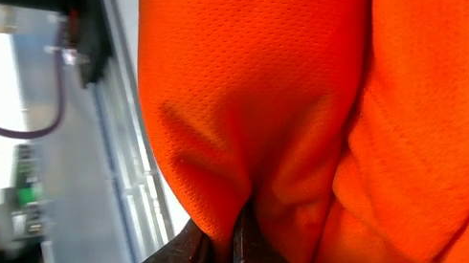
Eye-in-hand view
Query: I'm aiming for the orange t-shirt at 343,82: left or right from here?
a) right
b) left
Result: a
